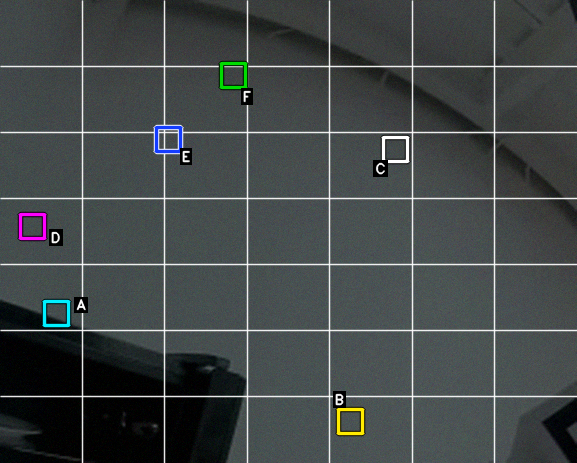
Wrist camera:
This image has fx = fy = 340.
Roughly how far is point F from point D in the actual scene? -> ~42.5 inches
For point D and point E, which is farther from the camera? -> point E
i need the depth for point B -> ~45.9 inches
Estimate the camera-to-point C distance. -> ~70.3 inches
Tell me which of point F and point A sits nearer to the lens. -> point A
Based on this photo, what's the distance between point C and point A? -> ~64.5 inches
